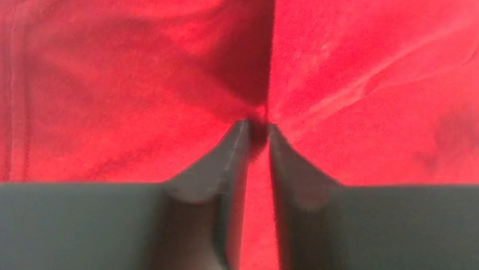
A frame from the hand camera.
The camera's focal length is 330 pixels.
How much lateral travel brings the tool tip in line with the red cloth at [137, 6]?
left: 2.2 inches
How far ahead, along the approach direction, is the red cloth at [137, 6] from the gripper fingers?
1.7 inches
